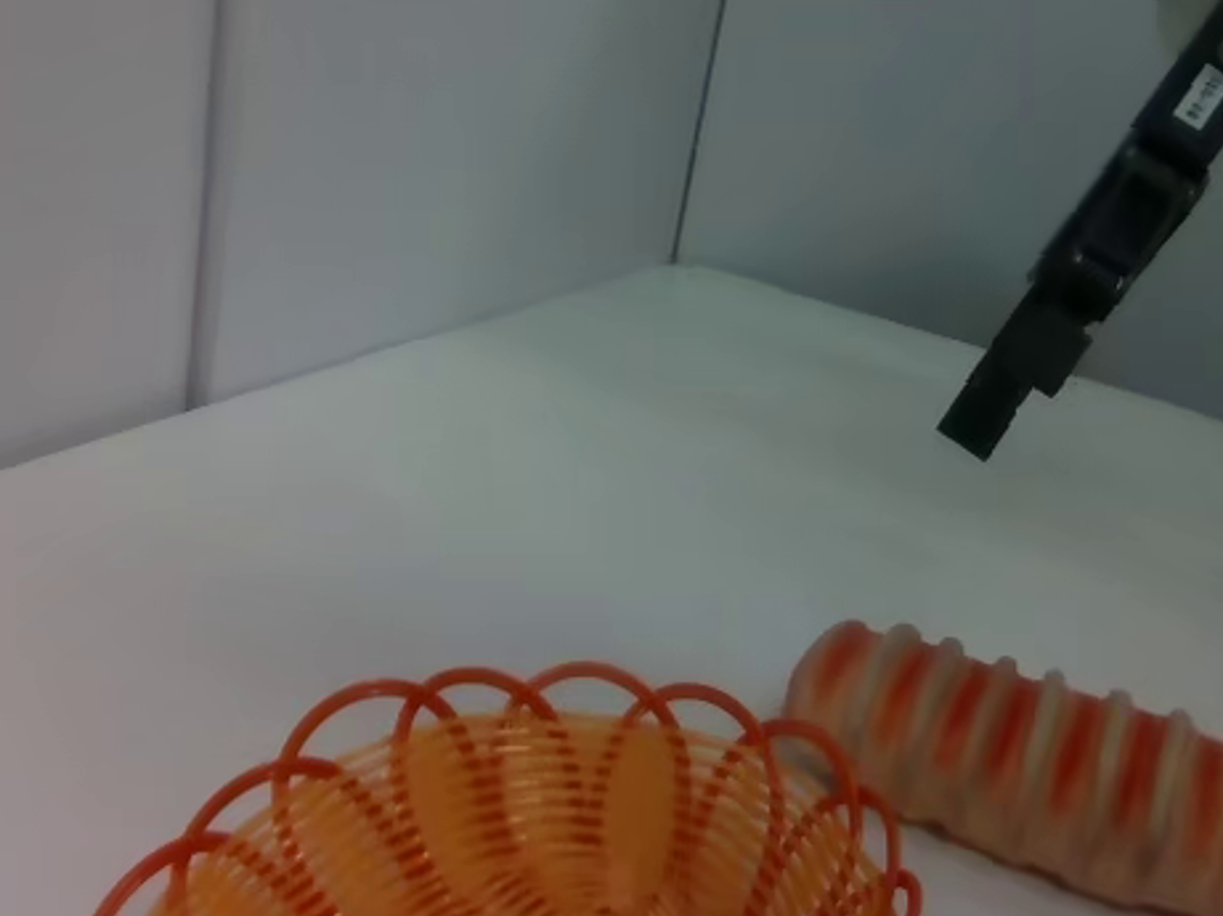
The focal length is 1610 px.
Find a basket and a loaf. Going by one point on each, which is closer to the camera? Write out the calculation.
Basket: pixel (521, 816), depth ~ 34.4 cm
Loaf: pixel (1104, 795), depth ~ 39.1 cm
Compare the depths: 34.4 < 39.1
Closer: basket
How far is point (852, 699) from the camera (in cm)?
41.5
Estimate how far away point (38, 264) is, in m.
0.528
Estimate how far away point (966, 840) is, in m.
0.409
